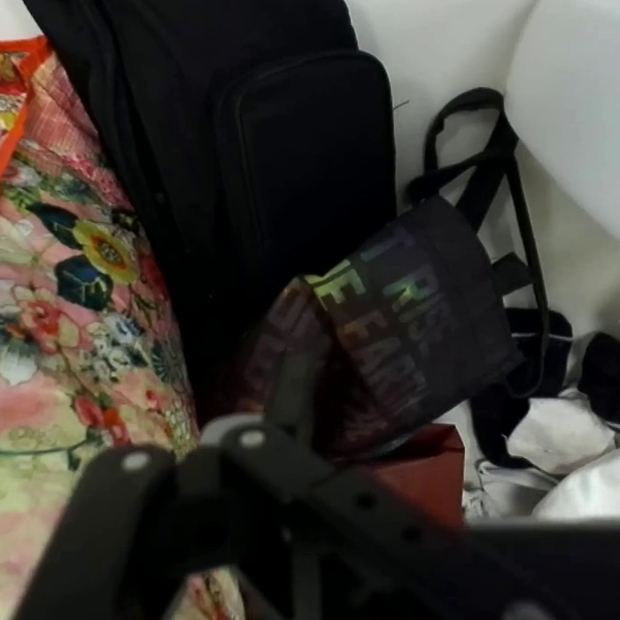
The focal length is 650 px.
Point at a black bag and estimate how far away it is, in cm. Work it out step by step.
Position in the image: (234, 91)
Edge pixels: (119, 179), (379, 63)
Apparent size = √((379 − 119)² + (179 − 63)²) = 285 px
True size ≈ 16.9 cm
Depth = focal length × true size ÷ apparent size = 650 × 16.9 ÷ 285 = 38.5 cm
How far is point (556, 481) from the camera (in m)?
0.577
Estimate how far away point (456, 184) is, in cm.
46.1
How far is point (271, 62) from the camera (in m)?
0.366
